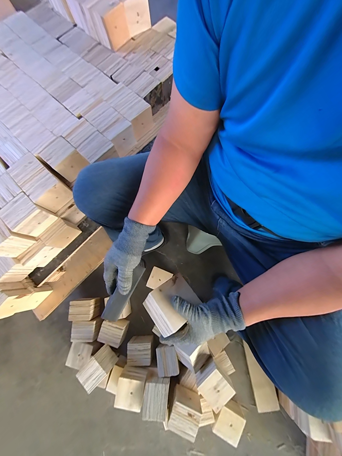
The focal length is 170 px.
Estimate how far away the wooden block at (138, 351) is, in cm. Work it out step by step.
Edges: (140, 335), (140, 366)
Actual span ~ 12.7 cm
Apparent span = 366 - 335 = 31 px
Depth = focal length * actual span / apparent span = 170 * 12.7 / 31 = 69.6 cm
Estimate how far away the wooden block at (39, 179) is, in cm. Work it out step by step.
Edges: (17, 160), (64, 207)
Actual span ~ 21.3 cm
Apparent span = sqrt((64 - 17)**2 + (207 - 160)**2) = 66 px
Depth = focal length * actual span / apparent span = 170 * 21.3 / 66 = 54.9 cm
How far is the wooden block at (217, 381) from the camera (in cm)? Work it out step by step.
Edges: (200, 369), (227, 402)
Actual span ~ 15.1 cm
Apparent span = sqrt((227 - 200)**2 + (402 - 369)**2) = 43 px
Depth = focal length * actual span / apparent span = 170 * 15.1 / 43 = 59.7 cm
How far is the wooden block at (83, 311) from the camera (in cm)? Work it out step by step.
Edges: (68, 309), (102, 309)
Actual span ~ 15.1 cm
Apparent span = 102 - 68 = 34 px
Depth = focal length * actual span / apparent span = 170 * 15.1 / 34 = 75.5 cm
